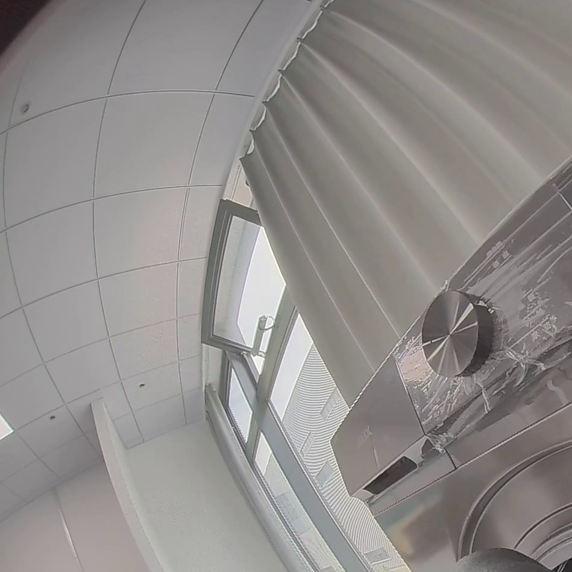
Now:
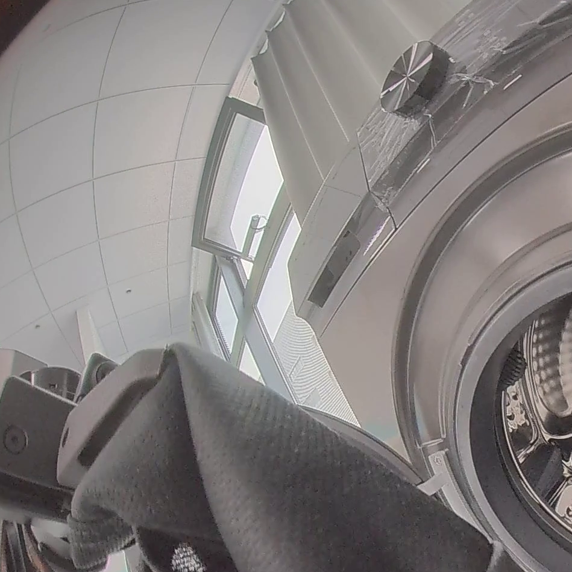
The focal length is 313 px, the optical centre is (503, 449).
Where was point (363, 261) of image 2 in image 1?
[421, 479]
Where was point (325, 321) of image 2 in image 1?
[383, 506]
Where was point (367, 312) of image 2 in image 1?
[429, 516]
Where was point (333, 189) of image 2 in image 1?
[377, 407]
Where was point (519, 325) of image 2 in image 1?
out of view
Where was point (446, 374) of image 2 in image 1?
out of view
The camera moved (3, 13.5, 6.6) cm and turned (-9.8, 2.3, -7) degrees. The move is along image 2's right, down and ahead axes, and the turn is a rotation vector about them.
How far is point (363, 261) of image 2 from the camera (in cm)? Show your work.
Match in image 1: (421, 479)
Lens distortion: too large to triangulate
Depth by eye ~ 24.0 cm
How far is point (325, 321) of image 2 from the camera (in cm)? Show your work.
Match in image 1: (383, 506)
Lens distortion: too large to triangulate
Depth by eye ~ 31.6 cm
